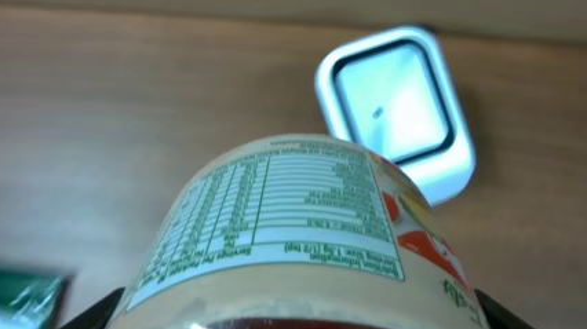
[request] Which sits in front relative to the camera, the spot at pixel (256, 266) or the spot at pixel (141, 39)?
[reply] spot at pixel (256, 266)
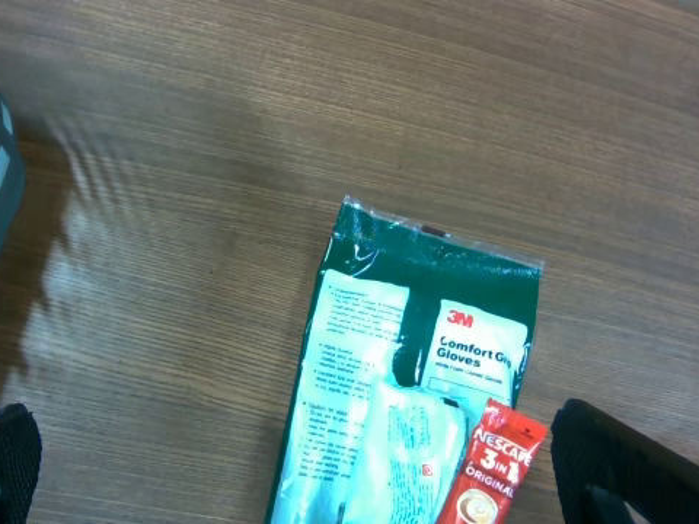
[request] Which sits in front relative to the camera, the spot at pixel (396, 408) or the spot at pixel (347, 109)?
[reply] spot at pixel (396, 408)
